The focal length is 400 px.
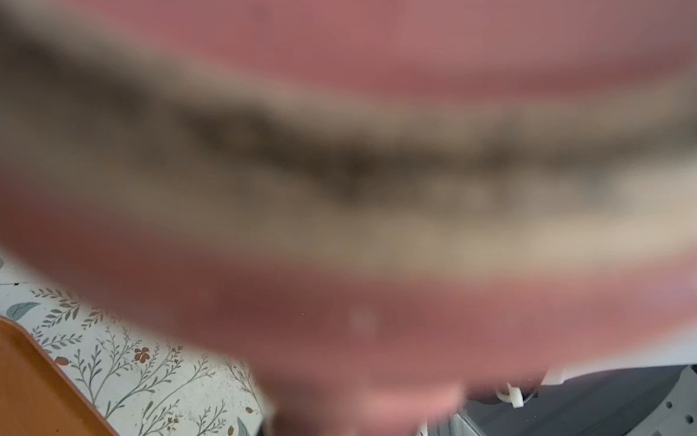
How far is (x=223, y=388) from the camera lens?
15.88 inches

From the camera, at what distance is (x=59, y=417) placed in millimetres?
280

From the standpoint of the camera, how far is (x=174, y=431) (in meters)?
0.341

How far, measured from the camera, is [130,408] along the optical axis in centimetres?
32.5

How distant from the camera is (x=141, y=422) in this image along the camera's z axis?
32.4 centimetres

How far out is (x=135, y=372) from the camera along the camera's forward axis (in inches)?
13.52

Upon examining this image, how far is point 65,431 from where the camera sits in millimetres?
279

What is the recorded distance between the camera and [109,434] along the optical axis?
291 mm

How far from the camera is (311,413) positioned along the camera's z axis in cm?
5.1
